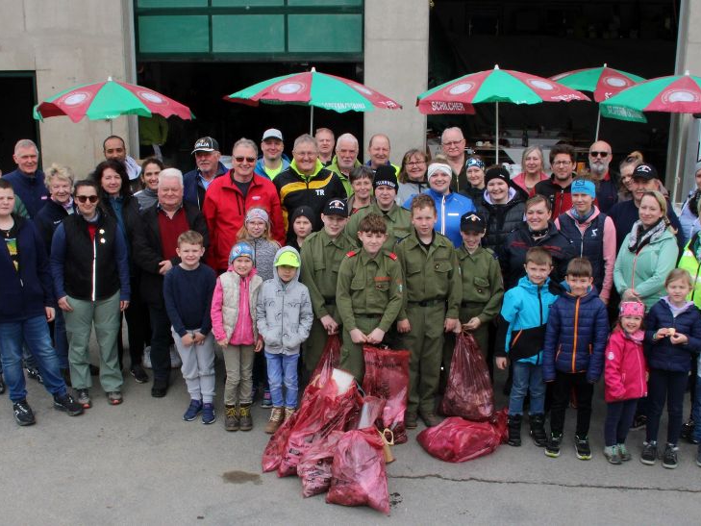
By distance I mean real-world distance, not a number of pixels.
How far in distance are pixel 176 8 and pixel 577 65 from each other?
9224 millimetres

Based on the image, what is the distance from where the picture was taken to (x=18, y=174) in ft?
22.3

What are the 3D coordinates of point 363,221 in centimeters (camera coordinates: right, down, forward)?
(9, -30, 538)

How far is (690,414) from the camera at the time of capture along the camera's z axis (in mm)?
5588

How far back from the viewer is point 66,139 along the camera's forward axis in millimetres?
12200

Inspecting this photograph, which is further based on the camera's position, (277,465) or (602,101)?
(602,101)

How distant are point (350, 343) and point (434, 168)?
156 cm

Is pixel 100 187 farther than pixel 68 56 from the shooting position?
No

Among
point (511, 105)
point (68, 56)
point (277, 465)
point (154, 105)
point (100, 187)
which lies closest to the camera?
point (277, 465)

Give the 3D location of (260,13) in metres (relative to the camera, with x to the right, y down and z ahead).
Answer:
(-1.43, -3.94, 11.81)

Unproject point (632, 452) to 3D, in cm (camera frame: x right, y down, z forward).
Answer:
(200, 134, 524)

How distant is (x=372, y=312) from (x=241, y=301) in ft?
3.23

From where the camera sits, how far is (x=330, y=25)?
11.7 meters

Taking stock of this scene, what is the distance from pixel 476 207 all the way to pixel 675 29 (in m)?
13.2

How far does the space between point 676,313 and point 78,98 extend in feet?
19.0

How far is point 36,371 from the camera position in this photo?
6508 millimetres

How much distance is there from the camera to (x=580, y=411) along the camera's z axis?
5.17 meters

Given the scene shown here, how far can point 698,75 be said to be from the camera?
11.3 metres

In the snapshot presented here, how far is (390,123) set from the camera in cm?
1153

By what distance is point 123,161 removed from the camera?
23.5 ft

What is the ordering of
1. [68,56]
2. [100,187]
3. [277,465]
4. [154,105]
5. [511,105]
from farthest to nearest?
[511,105], [68,56], [154,105], [100,187], [277,465]

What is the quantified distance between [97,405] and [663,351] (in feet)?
14.1

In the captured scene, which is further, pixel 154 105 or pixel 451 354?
pixel 154 105
